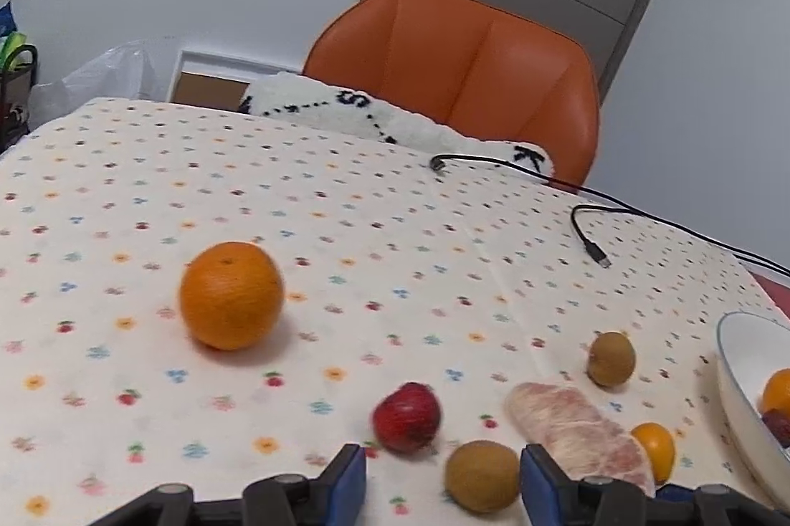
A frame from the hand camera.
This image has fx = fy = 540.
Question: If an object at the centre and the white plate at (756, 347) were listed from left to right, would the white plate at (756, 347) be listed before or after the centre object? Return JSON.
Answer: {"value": "after"}

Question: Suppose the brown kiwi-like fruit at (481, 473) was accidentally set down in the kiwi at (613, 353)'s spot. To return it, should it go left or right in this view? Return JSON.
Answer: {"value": "left"}

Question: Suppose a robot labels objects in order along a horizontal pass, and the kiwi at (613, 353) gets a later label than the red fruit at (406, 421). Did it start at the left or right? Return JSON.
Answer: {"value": "left"}

